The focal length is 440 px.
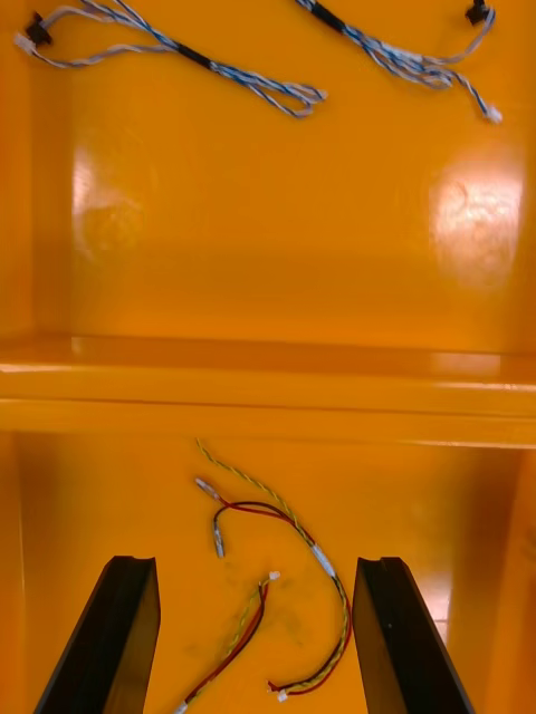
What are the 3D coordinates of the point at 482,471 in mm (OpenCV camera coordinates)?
(136, 70, 265)

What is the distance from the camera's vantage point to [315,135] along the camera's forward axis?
232mm

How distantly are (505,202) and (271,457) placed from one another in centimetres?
19.4

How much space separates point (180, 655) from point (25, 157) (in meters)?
0.307

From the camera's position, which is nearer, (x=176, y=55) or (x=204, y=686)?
(x=176, y=55)

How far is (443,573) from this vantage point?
275 millimetres

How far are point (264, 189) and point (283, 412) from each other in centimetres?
12.3

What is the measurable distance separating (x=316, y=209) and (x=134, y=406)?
0.141m

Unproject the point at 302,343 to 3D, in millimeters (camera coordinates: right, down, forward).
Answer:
(25, -8, 250)

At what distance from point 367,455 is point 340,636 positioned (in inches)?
4.80

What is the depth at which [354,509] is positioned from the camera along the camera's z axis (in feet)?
0.872

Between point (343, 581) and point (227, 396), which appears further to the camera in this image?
point (343, 581)

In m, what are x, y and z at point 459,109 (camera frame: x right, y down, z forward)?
(0.107, -0.132, 0.232)

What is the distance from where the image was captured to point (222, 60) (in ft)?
0.740

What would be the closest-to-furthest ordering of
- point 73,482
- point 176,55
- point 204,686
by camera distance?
point 176,55 < point 73,482 < point 204,686

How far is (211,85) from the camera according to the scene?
0.745 feet

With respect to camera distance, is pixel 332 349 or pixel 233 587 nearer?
pixel 332 349

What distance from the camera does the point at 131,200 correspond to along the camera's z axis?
23.6 centimetres

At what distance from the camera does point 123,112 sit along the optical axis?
0.750 ft

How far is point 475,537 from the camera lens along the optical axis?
0.272 meters

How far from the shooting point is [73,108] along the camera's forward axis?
0.228 meters

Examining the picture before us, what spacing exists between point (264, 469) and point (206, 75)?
0.217 meters

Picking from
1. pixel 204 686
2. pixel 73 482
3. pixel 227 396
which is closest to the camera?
pixel 227 396
